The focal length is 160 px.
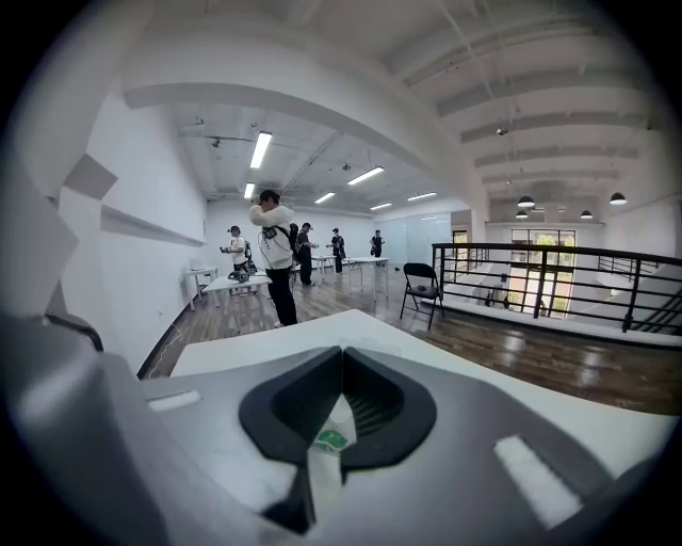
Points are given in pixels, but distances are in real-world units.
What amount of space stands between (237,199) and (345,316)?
6009mm

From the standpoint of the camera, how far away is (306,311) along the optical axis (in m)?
2.499

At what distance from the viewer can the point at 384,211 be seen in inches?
211.21

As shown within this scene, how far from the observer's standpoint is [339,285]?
13.308 ft

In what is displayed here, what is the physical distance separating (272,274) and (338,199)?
15.662ft

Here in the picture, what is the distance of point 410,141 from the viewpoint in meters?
1.548

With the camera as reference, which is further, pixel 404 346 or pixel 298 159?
pixel 298 159

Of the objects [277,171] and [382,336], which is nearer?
[382,336]

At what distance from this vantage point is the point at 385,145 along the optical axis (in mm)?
1440

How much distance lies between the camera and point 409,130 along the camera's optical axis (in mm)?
1525

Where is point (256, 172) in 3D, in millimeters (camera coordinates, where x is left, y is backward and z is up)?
(2338, -3554, 2561)

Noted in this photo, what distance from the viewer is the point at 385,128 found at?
1279 mm

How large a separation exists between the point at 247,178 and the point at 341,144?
2.791 metres

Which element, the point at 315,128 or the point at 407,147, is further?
the point at 315,128

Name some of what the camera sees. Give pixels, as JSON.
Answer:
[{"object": "folding chair", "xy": [424, 286]}, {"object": "black railing", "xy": [554, 277]}]

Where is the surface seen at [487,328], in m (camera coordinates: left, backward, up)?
(-1.697, -1.472, -0.713)

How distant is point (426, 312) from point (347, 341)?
2119mm

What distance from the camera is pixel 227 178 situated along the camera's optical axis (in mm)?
3466
